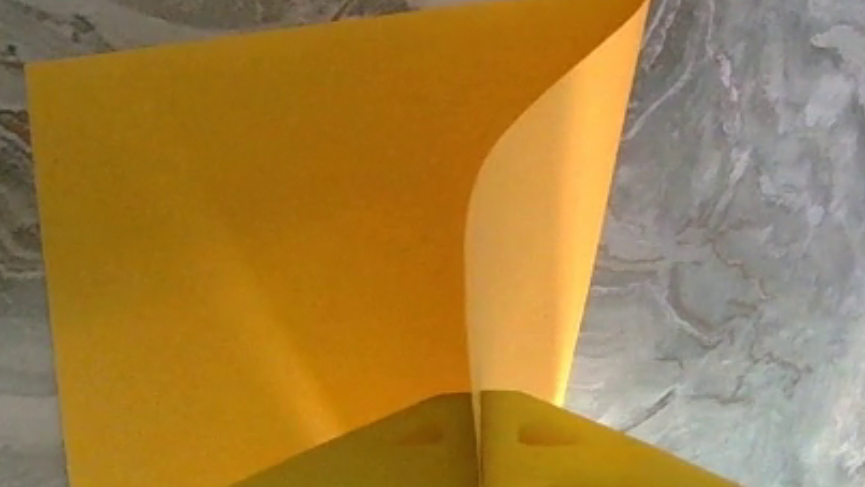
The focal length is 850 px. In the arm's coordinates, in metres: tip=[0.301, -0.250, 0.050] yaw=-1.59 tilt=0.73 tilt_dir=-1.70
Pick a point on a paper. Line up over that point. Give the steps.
Paper: at (316, 228)
Where the gripper would land: (317, 294)
Offset right in the image ~ 0.001 m
Offset up in the image ~ 0.010 m
Image right, in the arm's axes = (cos(yaw), sin(yaw)) = (cos(-1.59), sin(-1.59)) = (-0.019, -1.000)
Image up, in the arm's axes = (-sin(yaw), cos(yaw)) = (1.000, -0.019)
Move = offset right * image right + offset up * image up = 0.001 * (-0.019, -1.000) + 0.010 * (1.000, -0.019) = (0.010, -0.001) m
Target = tip + move = (0.301, -0.250) + (0.010, -0.001) = (0.311, -0.251) m
Distance to move = sqrt(0.010**2 + (-0.001)**2) = 0.010 m
Lined up before moving (within 0.02 m)? 0.010 < 0.02, so yes
